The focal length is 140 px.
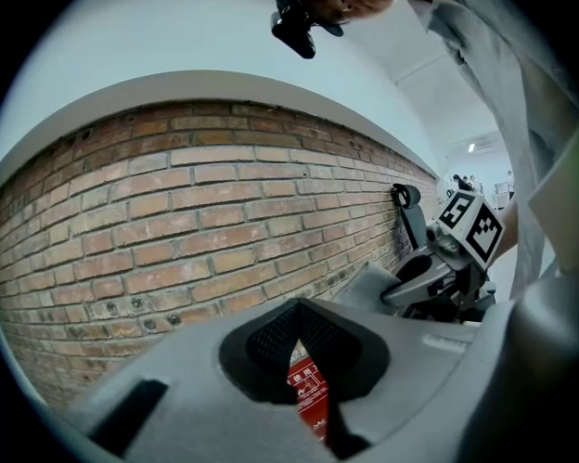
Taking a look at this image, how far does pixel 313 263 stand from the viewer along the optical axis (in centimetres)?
46.4

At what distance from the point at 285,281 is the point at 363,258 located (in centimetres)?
39.5

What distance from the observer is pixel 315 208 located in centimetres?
48.2

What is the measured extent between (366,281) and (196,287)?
14.59 inches

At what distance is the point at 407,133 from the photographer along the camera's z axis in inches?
31.57

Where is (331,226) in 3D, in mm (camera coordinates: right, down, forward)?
(158, -18, 510)

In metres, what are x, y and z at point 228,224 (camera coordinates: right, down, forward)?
(-0.158, -0.019, 0.349)

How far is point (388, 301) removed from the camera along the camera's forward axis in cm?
16.4

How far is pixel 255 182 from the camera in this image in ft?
1.272

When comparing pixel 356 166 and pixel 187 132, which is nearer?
pixel 187 132

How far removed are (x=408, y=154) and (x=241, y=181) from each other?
4.312 feet

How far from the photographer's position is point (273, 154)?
1.364ft

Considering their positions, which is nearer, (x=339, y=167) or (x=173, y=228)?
(x=173, y=228)

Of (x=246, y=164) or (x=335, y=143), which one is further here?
(x=335, y=143)

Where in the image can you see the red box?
(309, 395)

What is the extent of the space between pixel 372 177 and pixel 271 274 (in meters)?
0.716

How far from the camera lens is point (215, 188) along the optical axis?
0.337 meters

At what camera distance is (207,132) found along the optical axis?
0.323 meters
